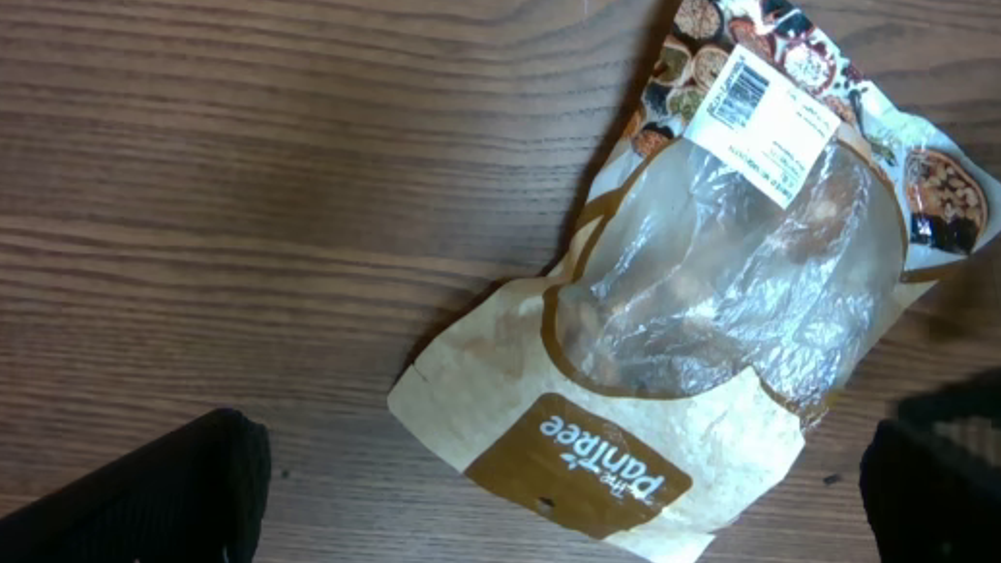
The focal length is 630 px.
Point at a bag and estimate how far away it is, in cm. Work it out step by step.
Position in the image: (620, 393)
Edge pixels: (509, 499), (870, 82)
Apparent size = √((870 - 509)² + (499 - 82)²) = 552 px
Real size ≈ 21.3 cm
Distance = focal length × real size / apparent size = 630 × 21.3 / 552 = 24.3 cm
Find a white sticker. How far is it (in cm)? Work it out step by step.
Position in the image: (761, 124)
Edge pixels: (710, 88), (814, 163)
Apparent size = √((814 - 710)² + (163 - 88)²) = 128 px
Real size ≈ 4.5 cm
Distance = focal length × real size / apparent size = 630 × 4.5 / 128 = 22.1 cm
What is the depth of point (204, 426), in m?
0.086
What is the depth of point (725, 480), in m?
0.230
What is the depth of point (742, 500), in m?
0.235
